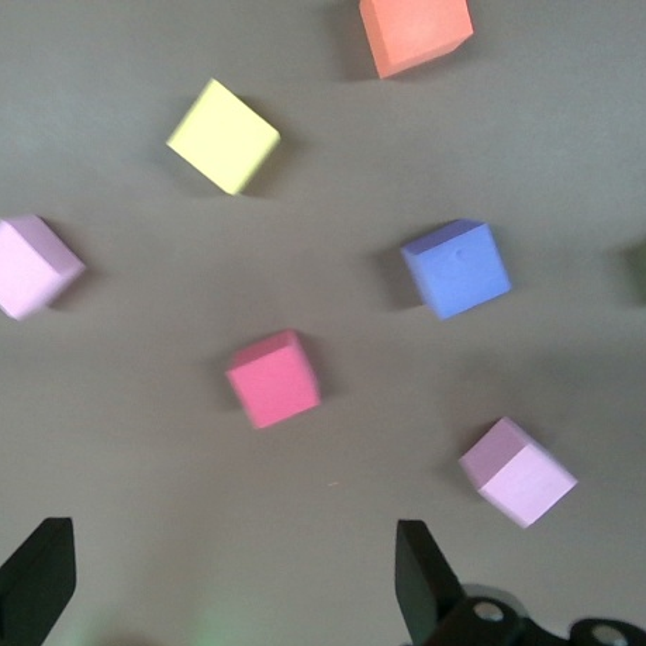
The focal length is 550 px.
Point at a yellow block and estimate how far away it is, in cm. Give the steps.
Pixel: (223, 137)
Edges: (189, 110), (258, 166)
Size in the image = sqrt((258 - 189)**2 + (166 - 110)**2) = 89 px
True size ~ 6.6 cm
Depth = focal length * true size / size in the image = 550 * 6.6 / 89 = 40.8 cm
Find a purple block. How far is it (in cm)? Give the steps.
Pixel: (507, 465)
Edges: (489, 500), (542, 447)
Size in the image = sqrt((542 - 489)**2 + (500 - 447)**2) = 75 px
True size ~ 6.7 cm
Depth = focal length * true size / size in the image = 550 * 6.7 / 75 = 49.1 cm
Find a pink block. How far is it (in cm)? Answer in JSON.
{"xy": [19, 261], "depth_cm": 45.8}
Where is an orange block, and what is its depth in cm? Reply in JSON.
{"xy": [410, 31], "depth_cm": 39.3}
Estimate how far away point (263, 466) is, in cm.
56.7
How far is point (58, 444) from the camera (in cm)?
57.0
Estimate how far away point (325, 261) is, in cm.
50.3
